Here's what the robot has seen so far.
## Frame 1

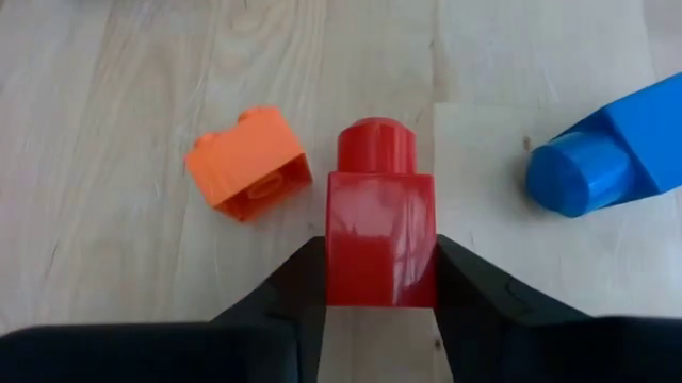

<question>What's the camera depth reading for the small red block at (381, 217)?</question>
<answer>About 0.096 m.</answer>
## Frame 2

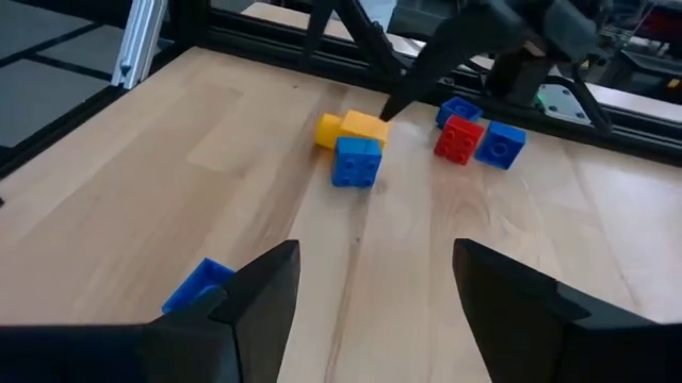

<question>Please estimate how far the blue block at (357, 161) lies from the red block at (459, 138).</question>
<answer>About 0.105 m.</answer>
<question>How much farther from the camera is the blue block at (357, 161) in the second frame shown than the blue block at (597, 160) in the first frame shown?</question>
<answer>0.143 m.</answer>
